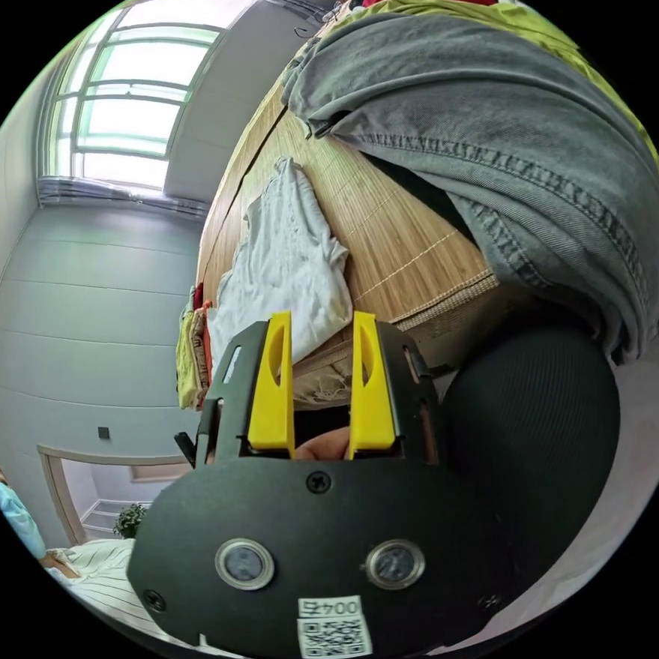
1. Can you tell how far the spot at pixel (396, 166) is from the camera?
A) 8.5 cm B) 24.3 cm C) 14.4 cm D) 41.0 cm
C
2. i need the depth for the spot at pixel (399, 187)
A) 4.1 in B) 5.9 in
B
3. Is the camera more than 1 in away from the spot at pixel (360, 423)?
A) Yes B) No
A
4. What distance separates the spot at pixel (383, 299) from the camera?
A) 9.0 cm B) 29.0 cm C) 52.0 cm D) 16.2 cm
D
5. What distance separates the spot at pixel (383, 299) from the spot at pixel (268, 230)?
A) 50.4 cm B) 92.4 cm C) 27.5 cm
C
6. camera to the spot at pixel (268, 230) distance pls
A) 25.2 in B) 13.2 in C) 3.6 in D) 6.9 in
B
